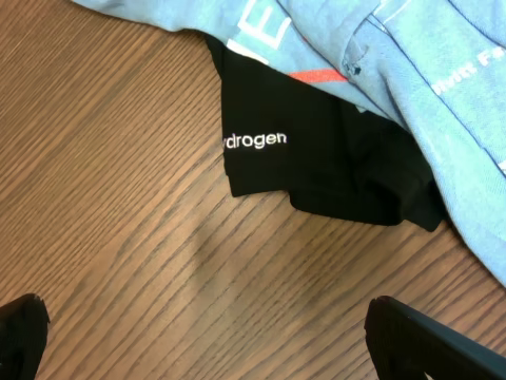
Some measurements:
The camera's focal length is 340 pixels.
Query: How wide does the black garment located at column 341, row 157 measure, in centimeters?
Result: Best guess: 7.0 centimeters.
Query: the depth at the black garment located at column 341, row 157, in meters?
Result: 0.212 meters.
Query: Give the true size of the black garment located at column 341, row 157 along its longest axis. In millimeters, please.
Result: 147 millimeters end to end.
